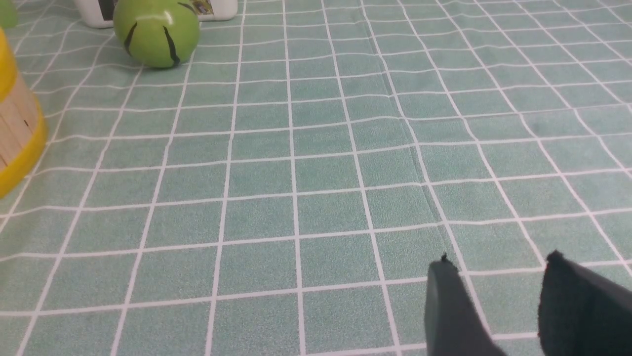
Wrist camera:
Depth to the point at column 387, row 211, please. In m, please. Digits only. 0.302
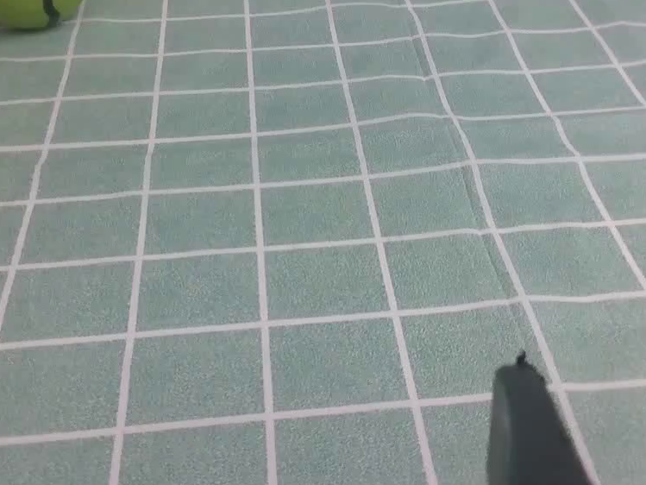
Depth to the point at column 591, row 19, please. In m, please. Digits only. 0.446
